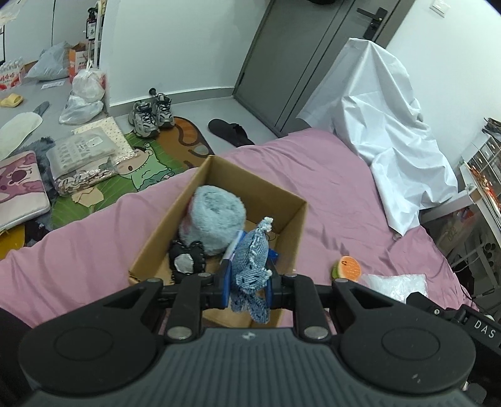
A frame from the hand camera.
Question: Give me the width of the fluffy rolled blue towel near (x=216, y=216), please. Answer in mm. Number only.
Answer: 68

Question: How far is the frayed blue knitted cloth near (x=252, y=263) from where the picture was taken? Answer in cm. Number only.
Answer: 13.0

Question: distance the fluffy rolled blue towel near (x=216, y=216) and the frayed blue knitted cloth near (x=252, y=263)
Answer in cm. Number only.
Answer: 15.6

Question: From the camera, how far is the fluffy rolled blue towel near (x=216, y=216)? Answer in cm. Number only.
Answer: 27.9

